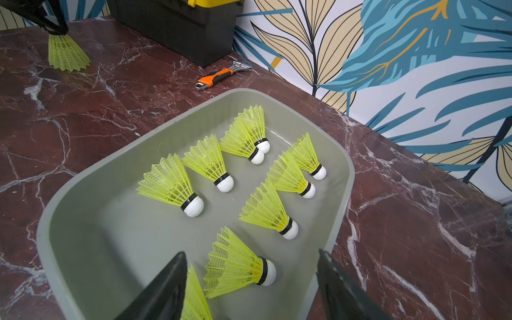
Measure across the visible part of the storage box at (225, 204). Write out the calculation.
Physical size ≈ 32.8 cm
Opposite edges: (48, 204), (347, 204)
Apparent size = 347 − 48 = 299 px
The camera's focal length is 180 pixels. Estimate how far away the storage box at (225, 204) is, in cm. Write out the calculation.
Distance from the camera = focal length × physical size / apparent size = 180 × 32.8 / 299 = 19.7 cm
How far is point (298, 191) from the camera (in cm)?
28.8
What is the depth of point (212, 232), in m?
0.244
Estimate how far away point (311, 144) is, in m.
0.316
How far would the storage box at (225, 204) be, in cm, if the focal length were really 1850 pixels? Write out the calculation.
Distance from the camera = focal length × physical size / apparent size = 1850 × 32.8 / 299 = 202.9 cm
